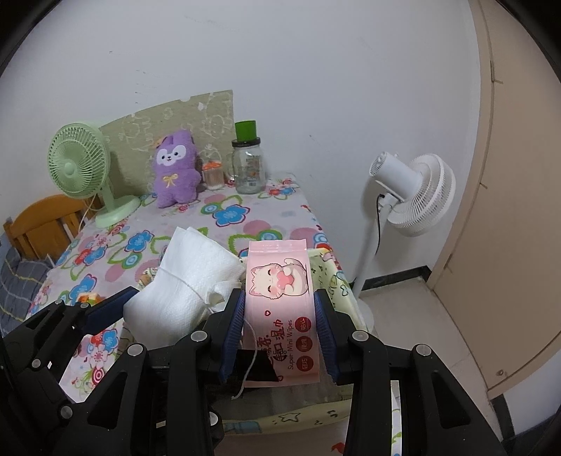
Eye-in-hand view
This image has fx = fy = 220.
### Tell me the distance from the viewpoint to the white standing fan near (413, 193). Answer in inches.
The camera is 21.7 in from the white standing fan near (413, 193).

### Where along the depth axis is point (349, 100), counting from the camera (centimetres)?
About 55.7 cm.

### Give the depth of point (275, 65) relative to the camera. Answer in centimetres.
About 47.2 cm.

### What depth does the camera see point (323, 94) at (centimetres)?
Point (323, 94) sits about 54.1 cm away.

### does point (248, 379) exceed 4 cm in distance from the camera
yes

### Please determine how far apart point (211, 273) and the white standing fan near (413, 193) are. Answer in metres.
Roughly 0.644 m in a straight line.

